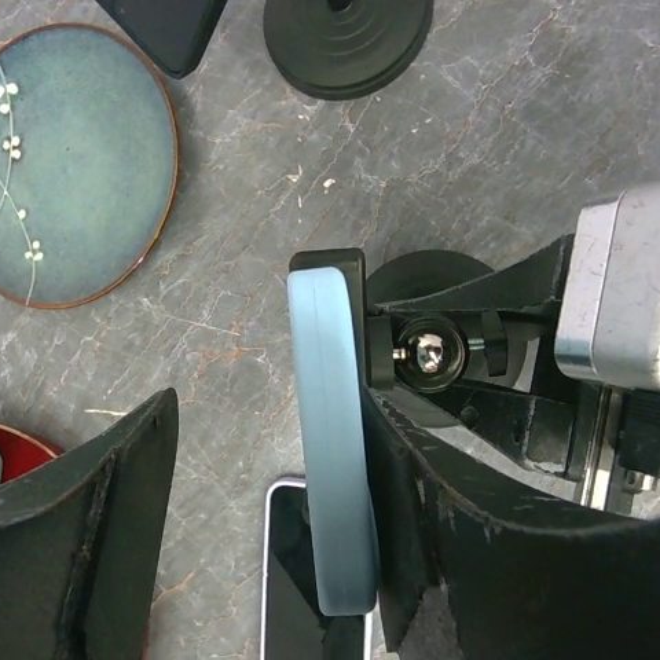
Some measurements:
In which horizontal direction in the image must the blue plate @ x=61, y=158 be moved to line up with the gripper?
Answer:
right
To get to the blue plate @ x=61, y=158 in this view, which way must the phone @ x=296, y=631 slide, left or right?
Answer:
left
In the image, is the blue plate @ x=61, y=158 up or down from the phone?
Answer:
up
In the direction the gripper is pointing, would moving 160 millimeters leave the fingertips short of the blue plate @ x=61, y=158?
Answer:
yep
